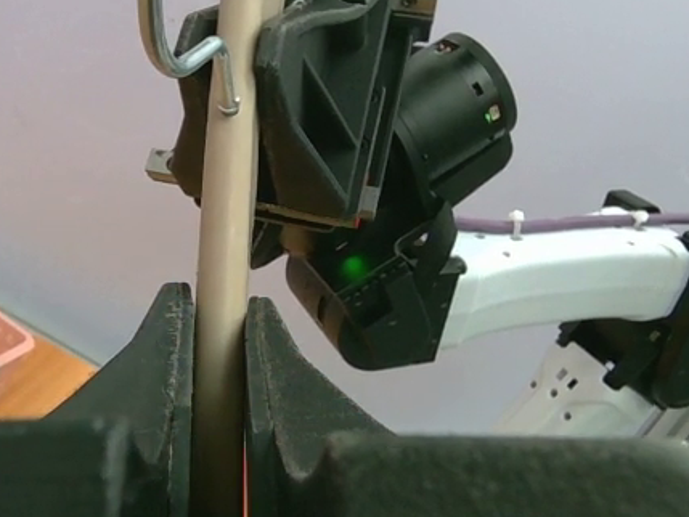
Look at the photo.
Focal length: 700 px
How far are point (564,97) and point (10,291) from each other? I need it in mm.
Looks like 706 mm.

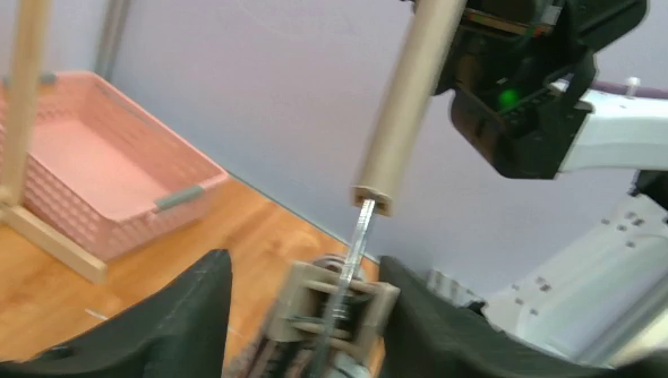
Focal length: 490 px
How far are point (193,179) and point (134,15) from each other? I need it in mm.
Looks like 393 mm.

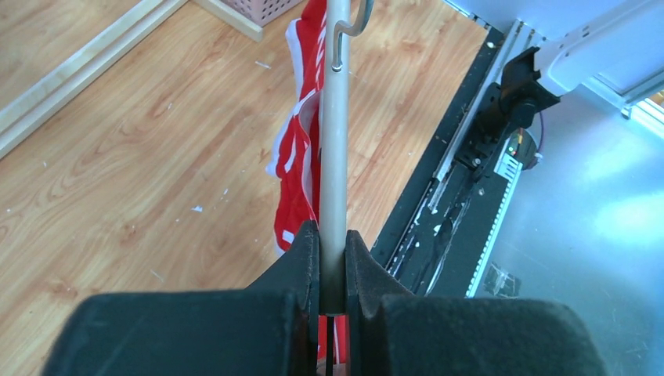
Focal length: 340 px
How far are point (528,238) and point (522,119) from each other? I need it in mm.
Looks like 192 mm.

